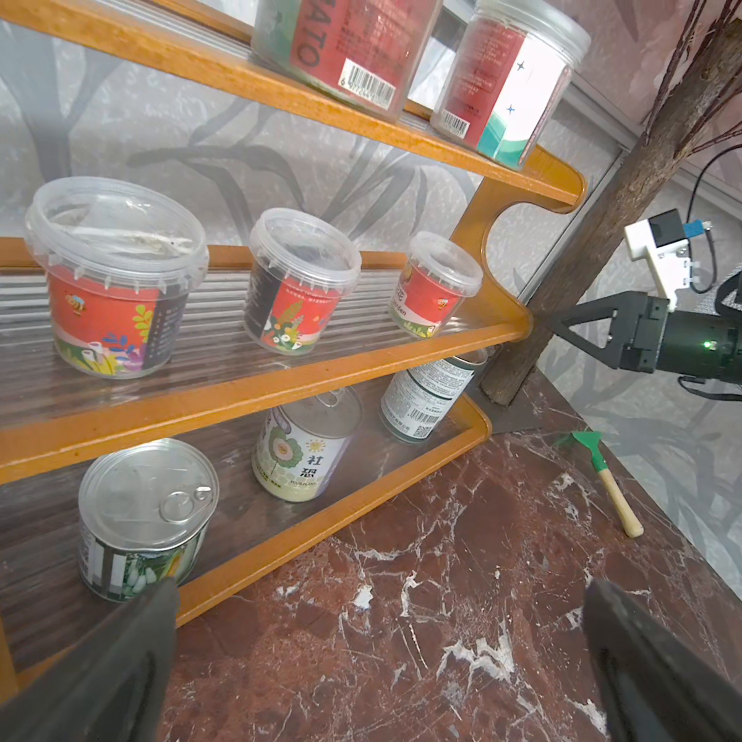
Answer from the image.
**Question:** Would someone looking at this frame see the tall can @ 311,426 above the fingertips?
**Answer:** yes

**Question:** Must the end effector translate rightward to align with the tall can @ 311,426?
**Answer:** no

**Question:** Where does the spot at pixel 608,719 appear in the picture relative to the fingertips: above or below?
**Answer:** below

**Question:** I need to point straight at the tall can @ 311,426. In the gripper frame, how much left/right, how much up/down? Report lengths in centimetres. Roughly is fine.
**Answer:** 5 to the left; 9 down

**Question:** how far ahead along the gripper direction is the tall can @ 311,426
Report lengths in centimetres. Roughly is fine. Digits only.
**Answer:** 20

